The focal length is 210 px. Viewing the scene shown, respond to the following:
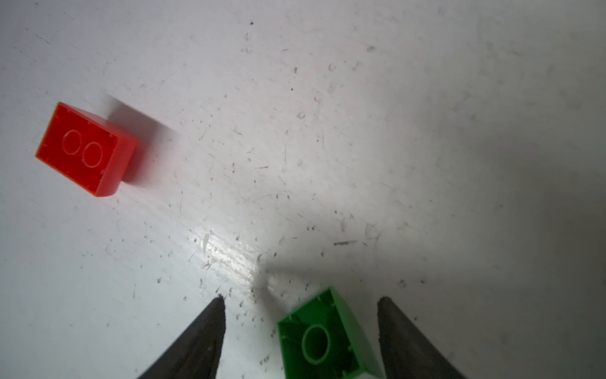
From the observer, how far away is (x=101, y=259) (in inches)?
5.08

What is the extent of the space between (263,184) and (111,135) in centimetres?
8.1

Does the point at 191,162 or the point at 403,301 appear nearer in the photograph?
the point at 403,301

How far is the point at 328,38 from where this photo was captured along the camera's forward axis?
0.115 metres

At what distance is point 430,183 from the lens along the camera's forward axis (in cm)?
10.3

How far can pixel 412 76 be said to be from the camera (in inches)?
4.22

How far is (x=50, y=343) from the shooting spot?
13.1 cm

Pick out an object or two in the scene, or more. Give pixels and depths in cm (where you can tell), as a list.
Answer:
- green brick (324, 338)
- red brick (85, 149): 11.2 cm

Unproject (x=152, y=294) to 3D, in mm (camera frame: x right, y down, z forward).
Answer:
(-86, 59, 122)

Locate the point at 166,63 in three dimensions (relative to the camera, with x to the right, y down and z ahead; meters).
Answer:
(-0.084, -0.071, 0.131)

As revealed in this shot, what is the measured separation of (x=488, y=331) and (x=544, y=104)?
0.326 ft

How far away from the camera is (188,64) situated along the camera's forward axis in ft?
0.421

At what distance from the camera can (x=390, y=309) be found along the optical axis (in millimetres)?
84

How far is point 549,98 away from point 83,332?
0.275 metres

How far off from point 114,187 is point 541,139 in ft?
0.699

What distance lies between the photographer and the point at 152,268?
12.3 cm

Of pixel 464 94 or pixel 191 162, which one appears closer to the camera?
pixel 464 94
